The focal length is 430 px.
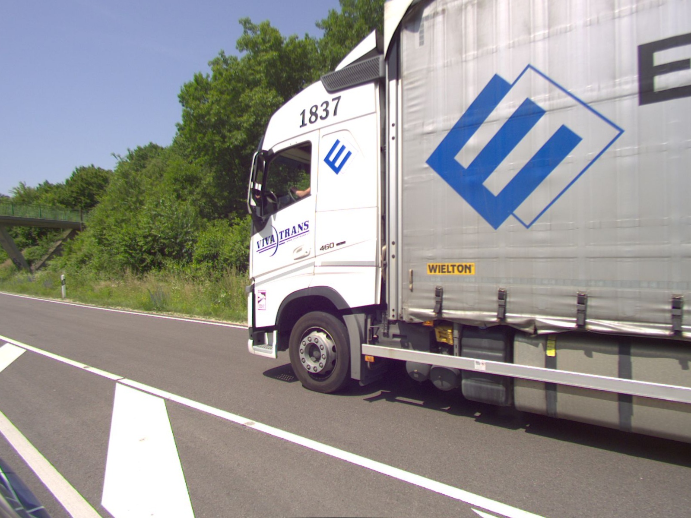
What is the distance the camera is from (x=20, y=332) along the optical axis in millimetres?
9678

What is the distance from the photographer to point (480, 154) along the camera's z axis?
3.73 metres

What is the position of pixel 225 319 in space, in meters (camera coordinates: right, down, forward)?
(-3.31, 1.63, 11.87)

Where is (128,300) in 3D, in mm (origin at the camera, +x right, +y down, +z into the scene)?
(-8431, 1579, 16728)

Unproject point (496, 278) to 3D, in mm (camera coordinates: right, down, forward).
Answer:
(1297, 162, 3714)

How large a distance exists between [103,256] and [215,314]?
17.9 m

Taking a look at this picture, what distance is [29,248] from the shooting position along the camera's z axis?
1784 inches

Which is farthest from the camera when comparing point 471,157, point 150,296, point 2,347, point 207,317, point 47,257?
point 47,257

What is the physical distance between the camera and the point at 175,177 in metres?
36.3

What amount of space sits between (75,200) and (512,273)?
70021 millimetres

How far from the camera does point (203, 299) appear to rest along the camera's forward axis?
14364mm

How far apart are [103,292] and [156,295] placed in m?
7.37

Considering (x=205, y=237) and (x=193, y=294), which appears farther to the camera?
(x=205, y=237)

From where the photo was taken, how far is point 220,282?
1657cm

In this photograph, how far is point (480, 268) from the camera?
12.2 feet

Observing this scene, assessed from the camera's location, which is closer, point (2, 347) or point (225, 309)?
point (2, 347)

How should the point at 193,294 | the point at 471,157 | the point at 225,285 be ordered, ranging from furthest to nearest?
the point at 193,294 > the point at 225,285 > the point at 471,157

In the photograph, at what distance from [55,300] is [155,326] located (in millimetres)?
12318

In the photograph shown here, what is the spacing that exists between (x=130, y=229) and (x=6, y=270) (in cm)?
2720

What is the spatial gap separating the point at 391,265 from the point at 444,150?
52.6 inches

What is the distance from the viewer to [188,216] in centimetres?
2198

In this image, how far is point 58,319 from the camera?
1210cm

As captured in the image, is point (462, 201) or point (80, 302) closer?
point (462, 201)
